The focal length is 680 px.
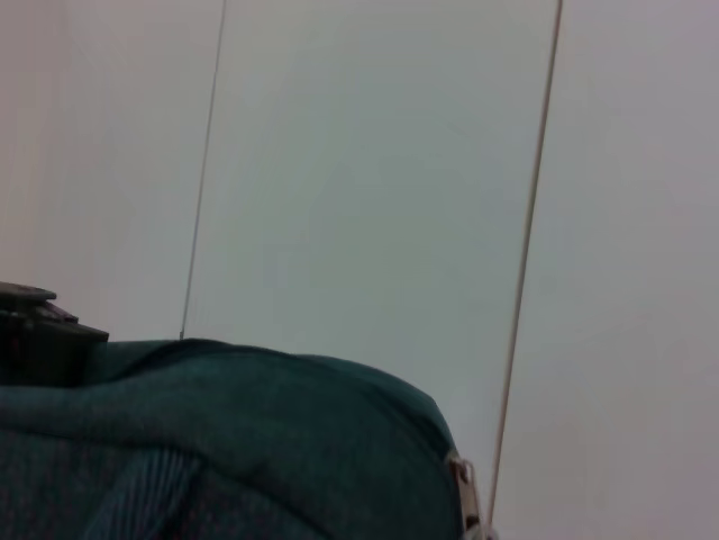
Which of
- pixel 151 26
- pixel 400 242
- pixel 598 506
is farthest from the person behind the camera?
pixel 151 26

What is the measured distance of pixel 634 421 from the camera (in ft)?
1.301

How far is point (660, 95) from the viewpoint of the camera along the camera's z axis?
402 mm

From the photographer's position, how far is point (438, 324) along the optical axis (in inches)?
19.36

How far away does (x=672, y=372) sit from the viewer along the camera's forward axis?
0.386 metres

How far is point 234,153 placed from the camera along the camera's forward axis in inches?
26.05

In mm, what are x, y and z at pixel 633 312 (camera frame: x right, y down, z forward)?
(156, 23, 402)

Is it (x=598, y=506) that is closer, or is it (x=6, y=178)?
(x=598, y=506)

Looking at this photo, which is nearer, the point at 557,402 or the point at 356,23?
the point at 557,402

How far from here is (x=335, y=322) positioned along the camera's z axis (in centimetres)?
55.9

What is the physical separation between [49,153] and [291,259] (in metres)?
0.476

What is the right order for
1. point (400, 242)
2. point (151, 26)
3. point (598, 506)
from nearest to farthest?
point (598, 506) < point (400, 242) < point (151, 26)

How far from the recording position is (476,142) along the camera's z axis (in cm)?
48.1

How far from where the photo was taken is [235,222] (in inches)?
25.74

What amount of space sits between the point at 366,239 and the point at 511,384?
0.550ft

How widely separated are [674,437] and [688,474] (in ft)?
0.067

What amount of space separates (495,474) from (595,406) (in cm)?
8.4

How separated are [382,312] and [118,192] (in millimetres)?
413

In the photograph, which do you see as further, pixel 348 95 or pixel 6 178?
pixel 6 178

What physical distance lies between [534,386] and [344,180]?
9.18 inches

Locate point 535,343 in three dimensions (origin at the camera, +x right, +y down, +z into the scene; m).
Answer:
(0.109, 0.046, 0.439)

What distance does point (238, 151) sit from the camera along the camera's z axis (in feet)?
2.159

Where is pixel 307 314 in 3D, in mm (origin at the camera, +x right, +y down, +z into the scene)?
(-51, 36, 581)
